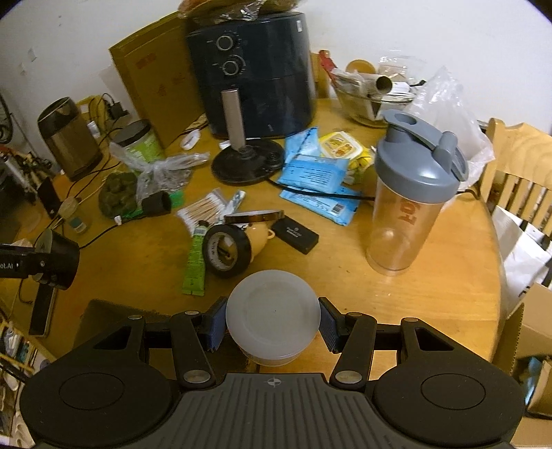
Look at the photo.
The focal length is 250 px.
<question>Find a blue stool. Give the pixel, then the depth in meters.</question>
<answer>Not found.</answer>
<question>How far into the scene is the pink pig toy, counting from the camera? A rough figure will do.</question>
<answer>Not in this picture.</answer>
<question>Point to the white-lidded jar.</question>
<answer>(x=273, y=311)</answer>
